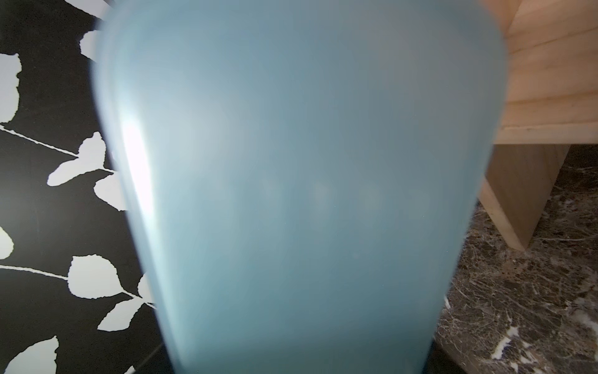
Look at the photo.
The surface at (195, 312) and the surface at (119, 197) sit about 47 centimeters from each other.
From the lens, the surface at (210, 300) is about 7 centimeters away.
The scene depth at the surface at (95, 255) is 41 centimeters.
The distance between the lens and the surface at (510, 272) is 24 centimeters.
distance from the surface at (210, 300) to the surface at (153, 353) is roughly 2 centimeters
The surface at (153, 353) is at a depth of 7 centimeters.
Looking through the camera, the surface at (541, 280) is about 22 centimeters away.
Between the surface at (119, 197) and the surface at (195, 312), the greater distance from the camera belongs to the surface at (119, 197).
